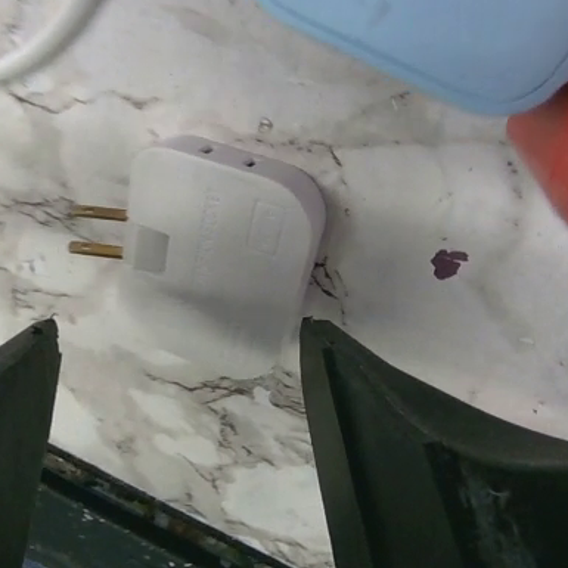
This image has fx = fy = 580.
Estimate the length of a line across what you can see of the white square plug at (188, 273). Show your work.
Real size ≈ 6.7 cm
Opposite edges: (164, 351), (228, 145)
Size in pixels = √((228 − 164)² + (351 − 145)²) = 216 px
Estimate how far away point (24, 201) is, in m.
0.204
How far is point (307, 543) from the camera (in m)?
0.214
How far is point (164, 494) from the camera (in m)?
0.236
